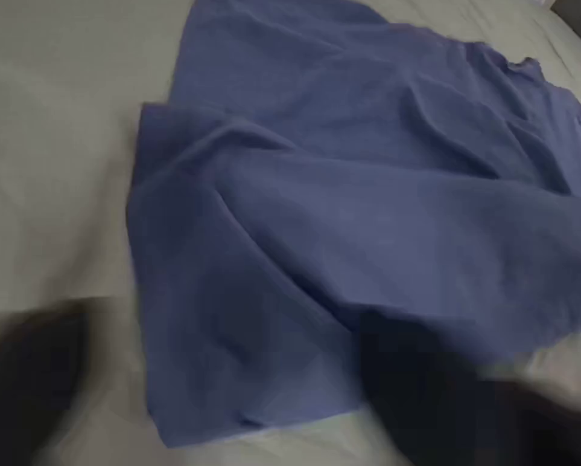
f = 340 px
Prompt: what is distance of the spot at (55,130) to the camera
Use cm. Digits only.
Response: 15.2

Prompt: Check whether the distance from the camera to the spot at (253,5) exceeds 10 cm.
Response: yes

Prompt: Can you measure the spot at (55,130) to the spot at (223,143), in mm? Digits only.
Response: 96

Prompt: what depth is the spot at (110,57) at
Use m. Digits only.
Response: 0.180

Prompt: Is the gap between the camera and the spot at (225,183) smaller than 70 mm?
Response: no

